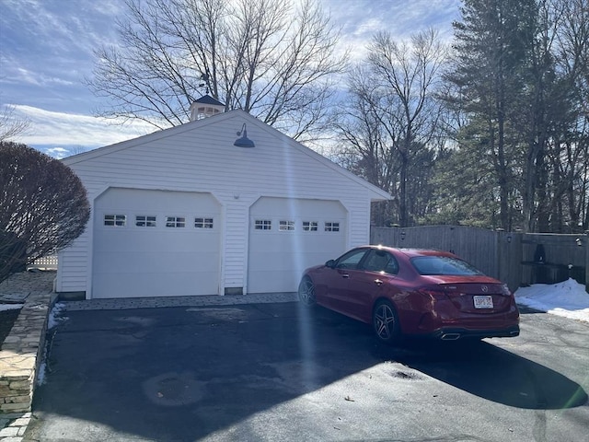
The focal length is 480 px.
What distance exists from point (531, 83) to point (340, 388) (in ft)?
61.1

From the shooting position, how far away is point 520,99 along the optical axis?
19.8m

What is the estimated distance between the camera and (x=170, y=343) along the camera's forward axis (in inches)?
261

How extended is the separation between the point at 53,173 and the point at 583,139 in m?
20.4

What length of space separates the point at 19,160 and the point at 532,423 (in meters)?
6.38

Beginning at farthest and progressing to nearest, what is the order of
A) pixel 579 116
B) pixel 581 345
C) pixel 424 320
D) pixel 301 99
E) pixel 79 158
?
pixel 301 99, pixel 579 116, pixel 79 158, pixel 581 345, pixel 424 320

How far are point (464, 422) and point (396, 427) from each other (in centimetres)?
64

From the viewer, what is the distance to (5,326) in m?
6.47

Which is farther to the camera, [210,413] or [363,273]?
[363,273]

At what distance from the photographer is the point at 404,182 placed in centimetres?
3241

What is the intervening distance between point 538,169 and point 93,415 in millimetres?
20865

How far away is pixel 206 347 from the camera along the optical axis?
21.3 feet

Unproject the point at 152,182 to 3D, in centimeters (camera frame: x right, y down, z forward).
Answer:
(-303, -81, 1033)

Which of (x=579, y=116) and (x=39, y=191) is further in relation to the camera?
(x=579, y=116)

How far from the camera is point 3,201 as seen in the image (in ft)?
19.6

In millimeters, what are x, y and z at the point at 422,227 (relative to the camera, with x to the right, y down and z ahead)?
(4116, 221, 15547)

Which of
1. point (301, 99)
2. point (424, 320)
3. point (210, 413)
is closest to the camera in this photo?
point (210, 413)

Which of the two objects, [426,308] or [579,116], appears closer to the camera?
[426,308]

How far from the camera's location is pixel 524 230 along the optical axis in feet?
67.7

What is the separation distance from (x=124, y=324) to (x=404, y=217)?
27518 millimetres

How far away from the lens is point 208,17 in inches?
999

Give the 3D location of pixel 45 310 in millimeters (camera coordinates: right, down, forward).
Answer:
(-3703, 1335, 7215)

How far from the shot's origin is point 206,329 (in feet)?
24.9
